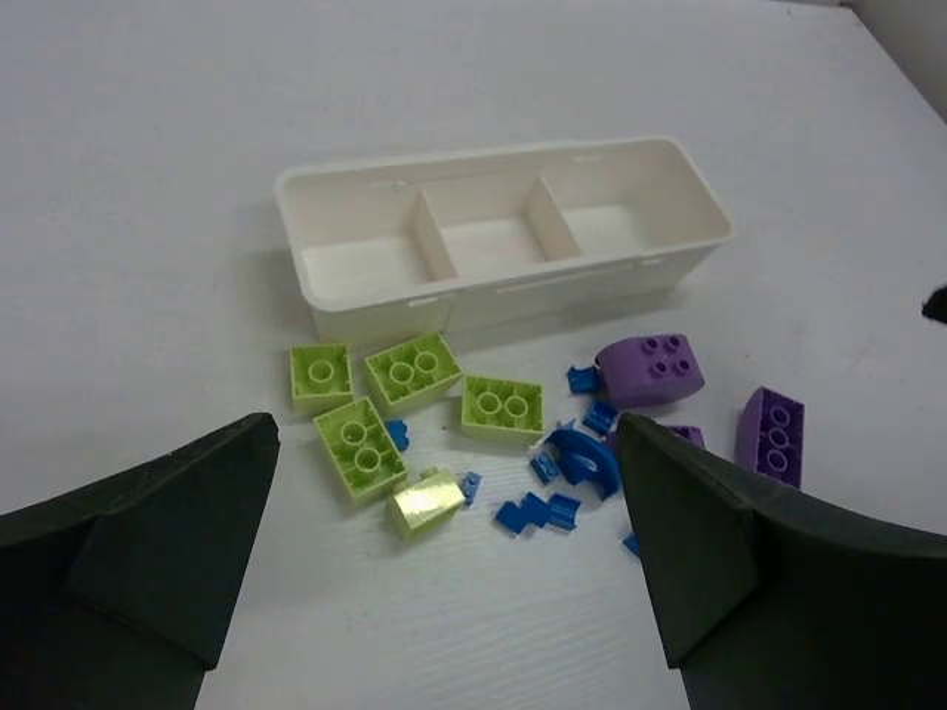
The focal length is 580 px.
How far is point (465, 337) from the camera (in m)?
0.366
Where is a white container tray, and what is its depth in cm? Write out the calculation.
Position in the image: (416, 244)
Edges: (497, 152), (514, 318)
Apparent size = √((514 - 497)² + (318 - 152)²) = 167 px
Real size ≈ 10.7 cm
Distance from the camera = focal length × real size / apparent size = 580 × 10.7 / 167 = 37.2 cm
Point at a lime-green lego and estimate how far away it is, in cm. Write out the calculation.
Position in the image: (500, 410)
Edges: (463, 406), (542, 415)
Apparent size = √((542 - 463)² + (415 - 406)²) = 80 px
Real size ≈ 4.5 cm
Distance from the camera = focal length × real size / apparent size = 580 × 4.5 / 80 = 32.6 cm
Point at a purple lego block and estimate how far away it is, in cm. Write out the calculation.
Position in the image: (648, 370)
Edges: (605, 384), (694, 355)
Apparent size = √((694 - 605)² + (384 - 355)²) = 94 px
Real size ≈ 5.7 cm
Distance from the camera = focal length × real size / apparent size = 580 × 5.7 / 94 = 35.2 cm
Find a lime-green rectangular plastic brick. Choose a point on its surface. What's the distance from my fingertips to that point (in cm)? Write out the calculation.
Where the fingertips would meet: pixel (454, 426), depth ≈ 14.9 cm
Lime-green rectangular plastic brick: pixel (363, 451), depth ≈ 29.6 cm
Ahead = object depth - fingertip depth = 29.6 - 14.9 = 14.7 cm
Right of the fingertips ≈ -5.2 cm
Down from the fingertips ≈ 2.9 cm
Total distance = √(ahead² + right² + down²) = √(14.7² + (-5.2)² + 2.9²) = 15.9 cm
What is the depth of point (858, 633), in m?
0.060
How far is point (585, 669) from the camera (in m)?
0.289
